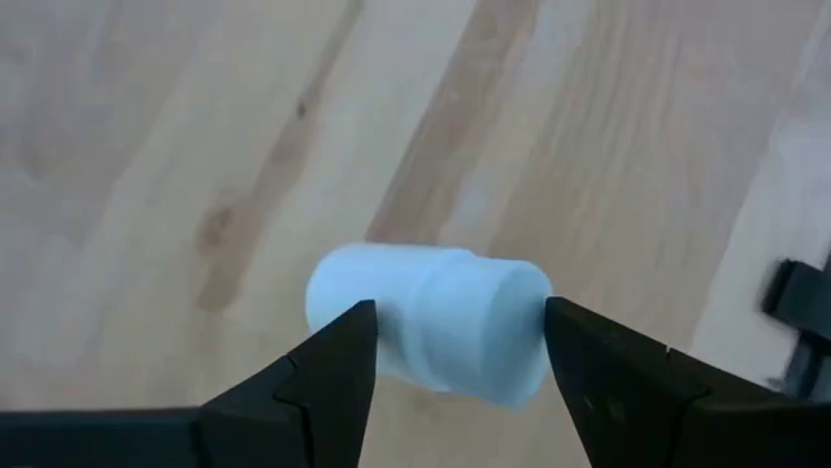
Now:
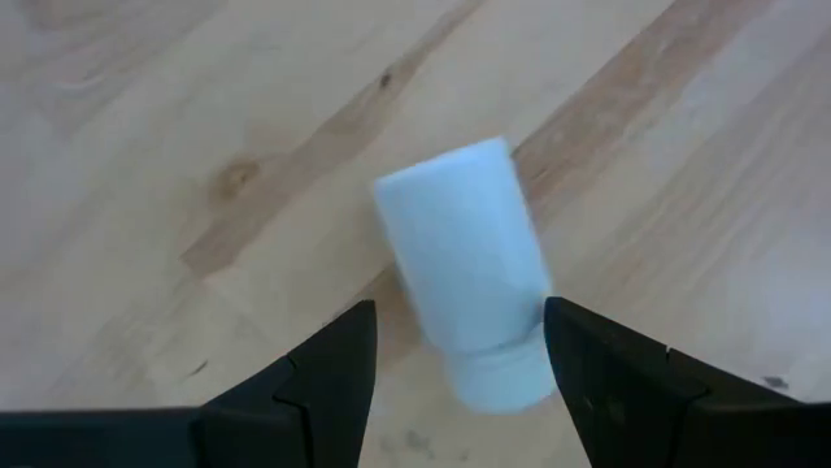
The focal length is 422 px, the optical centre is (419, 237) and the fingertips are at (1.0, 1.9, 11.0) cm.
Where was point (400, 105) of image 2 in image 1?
[318, 130]
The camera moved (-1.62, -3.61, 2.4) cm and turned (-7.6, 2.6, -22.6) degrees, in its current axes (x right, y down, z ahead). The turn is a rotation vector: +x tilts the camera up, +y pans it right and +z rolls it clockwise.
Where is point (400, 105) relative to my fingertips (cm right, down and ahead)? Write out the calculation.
In image 1: (318, 130)
Lens distortion: small
Corrected for the turn = (318, 130) rotated by (7.6, -2.6, 22.6) degrees = (356, 31)
Parallax in y = 31 − 105 = -74 px
Pixels from centre = 31 − 237 = -206 px
Depth = (focal length × move down − pixels from centre × move ahead) / parallax = (422 × (-3.61) − (-206) × 2.4) / (-74) = (-1523.42 − (-494.4)) / (-74) = -1029.02 / (-74) = 13.9 cm
Right of the camera = (x − centre x) × depth / focal length = (400 − 419) × 13.9 / 422 = -0.6 cm
Down from the camera = (y − centre y) × depth / focal length = (105 − 237) × 13.9 / 422 = -4.3 cm
From the fingertips = (right, down, depth) − fingertips = (-0.6, -4.3, 13.9) − (1.0, 1.9, 11.0) = (-1.6, -6.2, 2.9) cm
Between the fingers? no
